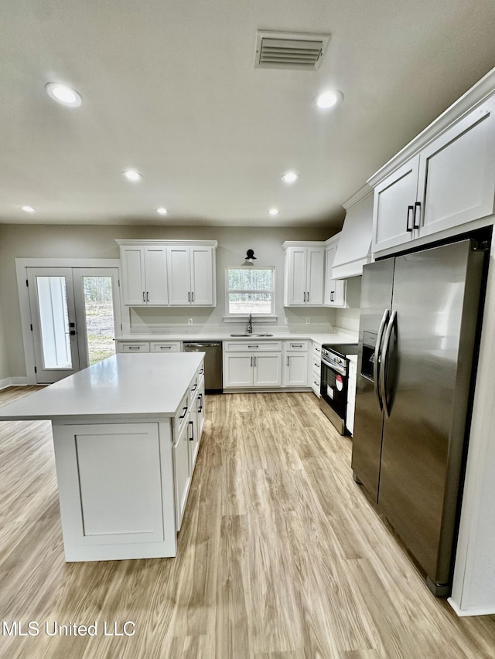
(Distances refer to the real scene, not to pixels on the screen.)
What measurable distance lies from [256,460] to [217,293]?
2911mm

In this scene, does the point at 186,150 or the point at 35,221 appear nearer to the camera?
the point at 186,150

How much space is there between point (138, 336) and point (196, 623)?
367 cm

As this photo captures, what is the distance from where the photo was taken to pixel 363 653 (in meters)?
1.09

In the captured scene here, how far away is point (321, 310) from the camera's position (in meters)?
4.68

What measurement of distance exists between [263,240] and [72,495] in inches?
164

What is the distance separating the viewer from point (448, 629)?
1188 millimetres

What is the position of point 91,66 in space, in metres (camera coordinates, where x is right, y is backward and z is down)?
(-0.83, -1.37, -1.40)

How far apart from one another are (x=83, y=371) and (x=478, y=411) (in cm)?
254

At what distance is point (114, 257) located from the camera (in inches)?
174

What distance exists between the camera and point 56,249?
4.37 m

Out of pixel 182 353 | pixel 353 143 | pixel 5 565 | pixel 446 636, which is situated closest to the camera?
pixel 446 636

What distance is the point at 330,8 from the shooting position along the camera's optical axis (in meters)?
1.09

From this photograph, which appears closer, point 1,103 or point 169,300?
point 1,103

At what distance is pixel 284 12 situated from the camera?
1.11 metres

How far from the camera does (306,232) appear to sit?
4.56m

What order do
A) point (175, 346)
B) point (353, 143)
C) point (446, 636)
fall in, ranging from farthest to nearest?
point (175, 346) → point (353, 143) → point (446, 636)

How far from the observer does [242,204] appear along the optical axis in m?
3.44

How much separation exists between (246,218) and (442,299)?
337cm

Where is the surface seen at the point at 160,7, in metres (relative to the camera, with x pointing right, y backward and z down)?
(-0.37, -1.09, -1.36)

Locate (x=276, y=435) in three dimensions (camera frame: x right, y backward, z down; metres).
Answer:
(0.33, -2.90, 1.19)

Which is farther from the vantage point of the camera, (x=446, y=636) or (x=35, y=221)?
(x=35, y=221)

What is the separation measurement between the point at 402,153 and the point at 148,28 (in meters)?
1.46
